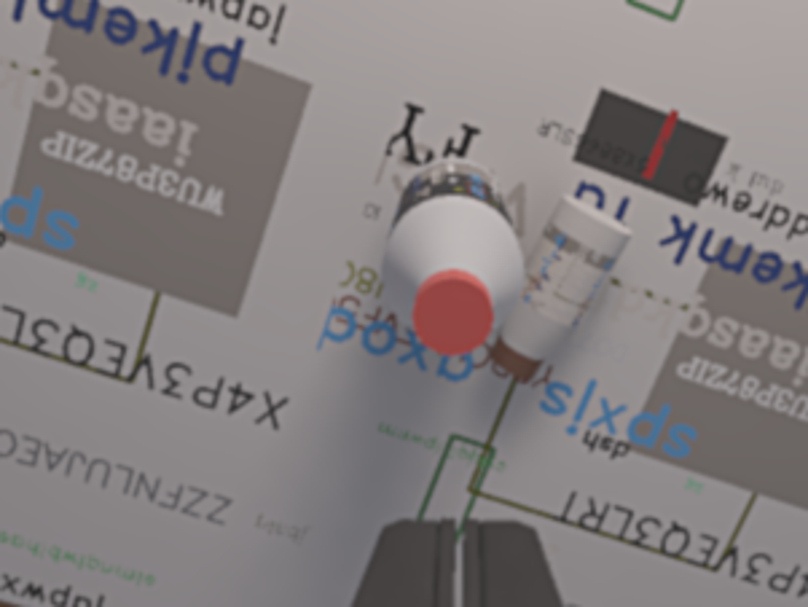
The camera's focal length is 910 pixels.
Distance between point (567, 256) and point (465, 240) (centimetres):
12.7 centimeters
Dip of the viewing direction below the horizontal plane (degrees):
72°
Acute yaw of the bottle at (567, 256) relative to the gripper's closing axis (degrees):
63°
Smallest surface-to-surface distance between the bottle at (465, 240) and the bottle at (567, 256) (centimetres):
1.6 centimeters
